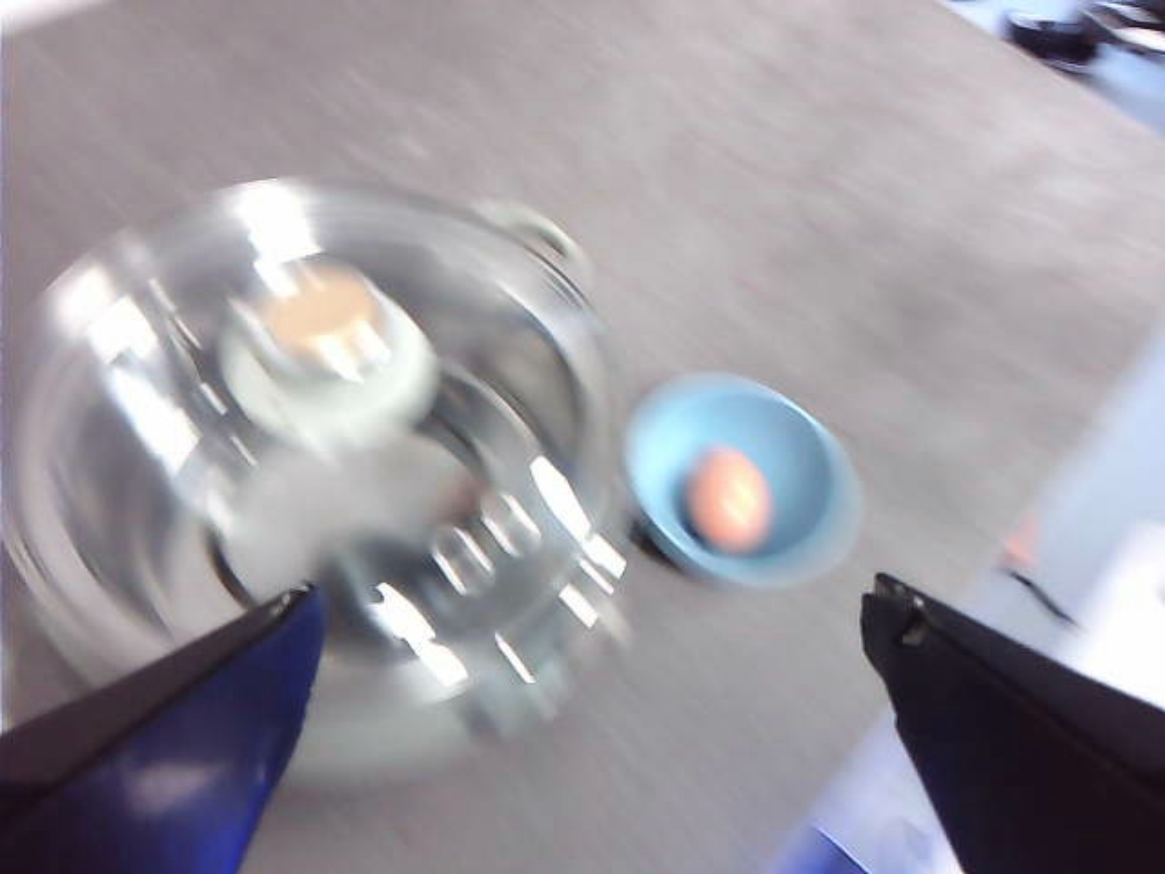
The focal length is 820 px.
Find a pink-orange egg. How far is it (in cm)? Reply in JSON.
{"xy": [729, 497], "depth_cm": 45.4}
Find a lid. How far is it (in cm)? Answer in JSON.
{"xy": [330, 439], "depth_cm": 30.3}
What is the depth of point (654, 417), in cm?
46.7
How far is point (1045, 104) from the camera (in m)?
0.761
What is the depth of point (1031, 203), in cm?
68.5
